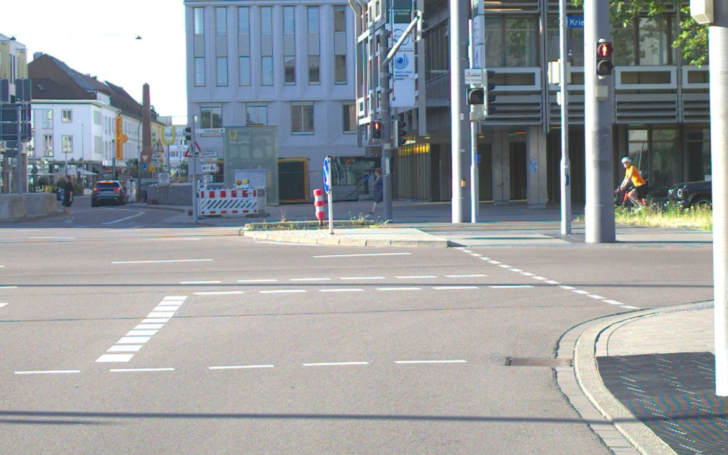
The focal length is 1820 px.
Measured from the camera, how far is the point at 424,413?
1102cm

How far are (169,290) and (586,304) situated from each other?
512 centimetres

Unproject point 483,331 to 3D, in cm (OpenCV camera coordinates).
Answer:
(105, 91, 1596)

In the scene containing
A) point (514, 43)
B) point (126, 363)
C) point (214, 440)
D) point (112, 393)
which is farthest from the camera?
point (514, 43)

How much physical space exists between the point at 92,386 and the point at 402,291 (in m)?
8.86

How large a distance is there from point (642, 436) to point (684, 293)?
10278 millimetres

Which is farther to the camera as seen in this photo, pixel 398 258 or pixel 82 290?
pixel 398 258

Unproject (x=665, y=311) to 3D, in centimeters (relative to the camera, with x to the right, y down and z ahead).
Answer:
(302, 83, 1817)

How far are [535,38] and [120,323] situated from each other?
56.5 meters

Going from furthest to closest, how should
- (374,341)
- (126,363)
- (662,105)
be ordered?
(662,105) > (374,341) > (126,363)

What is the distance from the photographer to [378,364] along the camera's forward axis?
1342 cm

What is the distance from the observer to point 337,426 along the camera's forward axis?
34.0ft

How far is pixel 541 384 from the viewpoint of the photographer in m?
12.3

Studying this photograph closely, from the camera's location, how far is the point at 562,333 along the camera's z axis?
52.1 ft

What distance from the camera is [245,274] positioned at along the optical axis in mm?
23821

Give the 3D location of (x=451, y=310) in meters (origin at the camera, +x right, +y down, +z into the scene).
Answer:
(0.88, 0.83, 18.37)

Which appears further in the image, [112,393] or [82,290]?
[82,290]

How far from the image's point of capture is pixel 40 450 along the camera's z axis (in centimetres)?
955

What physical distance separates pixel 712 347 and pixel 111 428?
5.82 meters

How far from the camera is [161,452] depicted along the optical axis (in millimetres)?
9464

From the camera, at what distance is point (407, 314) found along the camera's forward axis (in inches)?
712

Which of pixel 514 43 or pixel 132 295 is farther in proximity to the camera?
pixel 514 43

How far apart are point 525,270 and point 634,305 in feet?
16.8
